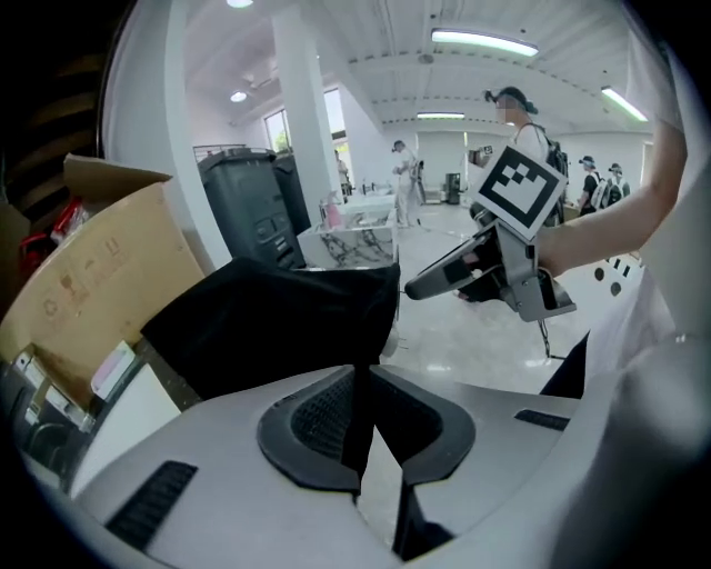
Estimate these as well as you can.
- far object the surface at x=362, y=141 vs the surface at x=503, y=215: The surface at x=362, y=141
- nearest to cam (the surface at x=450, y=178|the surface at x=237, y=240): The surface at x=237, y=240
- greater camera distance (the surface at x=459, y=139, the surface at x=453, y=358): The surface at x=459, y=139
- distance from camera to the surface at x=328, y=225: 93.5cm
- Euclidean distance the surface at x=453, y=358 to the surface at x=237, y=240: 148.5cm
